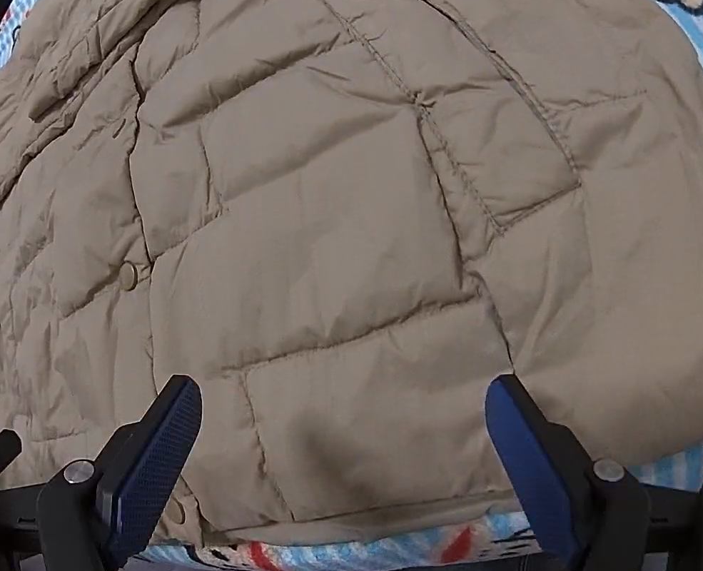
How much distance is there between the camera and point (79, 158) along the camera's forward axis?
244mm

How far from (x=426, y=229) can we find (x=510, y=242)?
0.029 metres

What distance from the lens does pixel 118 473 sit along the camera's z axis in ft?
0.238

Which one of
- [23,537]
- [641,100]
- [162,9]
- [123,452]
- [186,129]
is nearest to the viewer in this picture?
[23,537]

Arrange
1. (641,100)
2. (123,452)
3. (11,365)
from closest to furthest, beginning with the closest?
1. (123,452)
2. (641,100)
3. (11,365)

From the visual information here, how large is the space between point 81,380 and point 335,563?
6.85 inches

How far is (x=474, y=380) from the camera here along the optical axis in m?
0.140

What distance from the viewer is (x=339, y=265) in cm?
15.7

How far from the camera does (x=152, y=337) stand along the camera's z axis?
192 mm

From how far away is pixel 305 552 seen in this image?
189 mm

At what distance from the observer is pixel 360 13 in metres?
0.173

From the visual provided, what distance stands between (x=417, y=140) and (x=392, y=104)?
20 mm

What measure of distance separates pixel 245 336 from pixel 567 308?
0.393 ft

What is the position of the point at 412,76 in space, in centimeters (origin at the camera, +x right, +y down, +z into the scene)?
(2.4, -8.1, 15.6)

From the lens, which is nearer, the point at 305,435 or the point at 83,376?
the point at 305,435

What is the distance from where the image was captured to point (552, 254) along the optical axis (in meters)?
0.134

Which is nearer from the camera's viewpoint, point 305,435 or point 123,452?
point 123,452

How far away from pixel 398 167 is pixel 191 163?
105 mm

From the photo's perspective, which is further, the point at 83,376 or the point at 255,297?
the point at 83,376

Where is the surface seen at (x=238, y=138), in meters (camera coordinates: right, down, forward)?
(-0.051, -0.066, 0.185)

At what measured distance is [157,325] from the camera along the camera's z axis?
0.193 m

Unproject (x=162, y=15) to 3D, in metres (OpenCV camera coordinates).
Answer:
(-0.129, -0.184, 0.238)

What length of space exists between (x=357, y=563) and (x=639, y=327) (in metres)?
0.169
